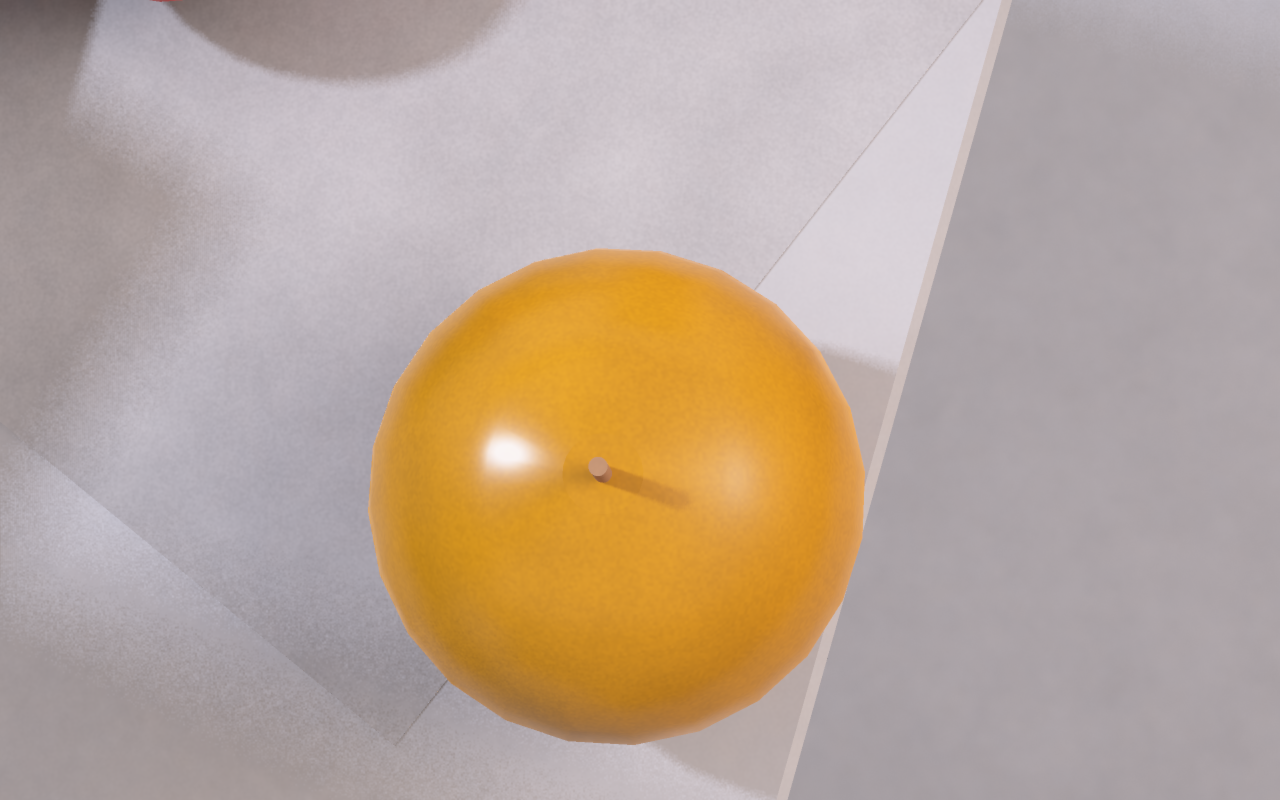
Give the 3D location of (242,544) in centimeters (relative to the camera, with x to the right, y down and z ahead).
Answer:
(-7.1, 2.6, 30.2)

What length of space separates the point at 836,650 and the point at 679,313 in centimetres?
99.7

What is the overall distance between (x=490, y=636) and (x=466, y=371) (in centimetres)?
3.7

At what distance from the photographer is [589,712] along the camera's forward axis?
0.795 ft

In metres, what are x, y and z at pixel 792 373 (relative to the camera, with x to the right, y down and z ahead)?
(0.022, -0.004, 0.244)

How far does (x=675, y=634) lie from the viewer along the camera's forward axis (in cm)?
23.3

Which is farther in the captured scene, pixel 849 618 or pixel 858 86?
pixel 849 618

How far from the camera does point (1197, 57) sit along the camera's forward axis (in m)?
1.257

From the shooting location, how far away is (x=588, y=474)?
0.230 meters

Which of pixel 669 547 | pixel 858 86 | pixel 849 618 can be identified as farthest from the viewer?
pixel 849 618

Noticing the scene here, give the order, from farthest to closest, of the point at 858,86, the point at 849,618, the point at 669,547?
the point at 849,618 → the point at 858,86 → the point at 669,547

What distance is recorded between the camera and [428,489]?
23.8 cm

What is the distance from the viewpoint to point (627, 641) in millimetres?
233

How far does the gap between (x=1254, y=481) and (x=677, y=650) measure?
1071 mm

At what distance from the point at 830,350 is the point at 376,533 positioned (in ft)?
0.308

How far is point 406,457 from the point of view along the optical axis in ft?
0.797

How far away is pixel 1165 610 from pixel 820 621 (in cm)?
102.1

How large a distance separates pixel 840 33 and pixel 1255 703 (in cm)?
100.7

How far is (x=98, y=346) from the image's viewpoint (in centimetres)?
30.8

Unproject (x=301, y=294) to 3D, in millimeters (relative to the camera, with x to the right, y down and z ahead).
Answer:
(-62, -19, 308)

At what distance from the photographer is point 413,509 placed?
0.241 meters

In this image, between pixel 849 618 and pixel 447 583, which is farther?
pixel 849 618
